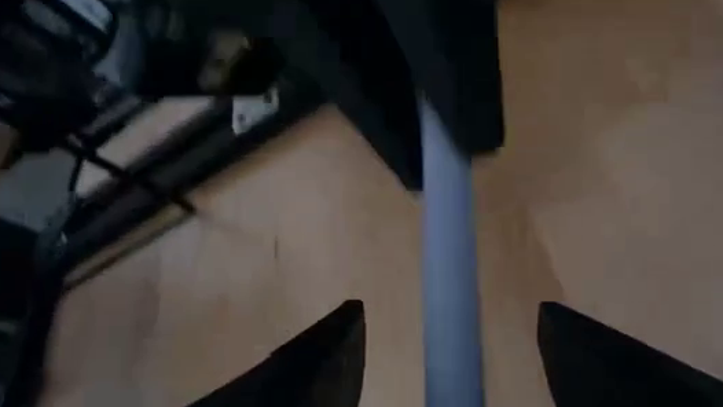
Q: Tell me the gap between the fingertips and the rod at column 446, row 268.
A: 2.5 cm
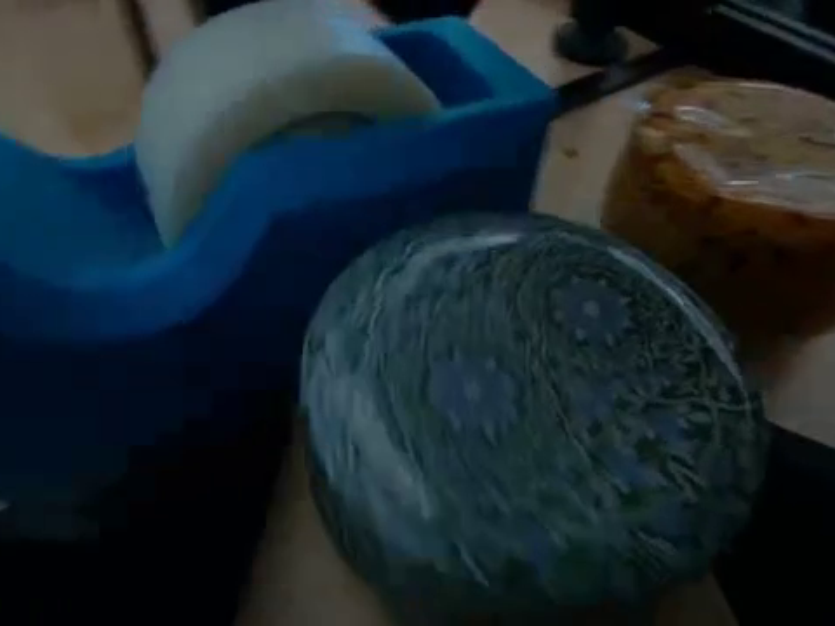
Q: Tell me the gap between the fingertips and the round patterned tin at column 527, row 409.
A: 4.5 cm
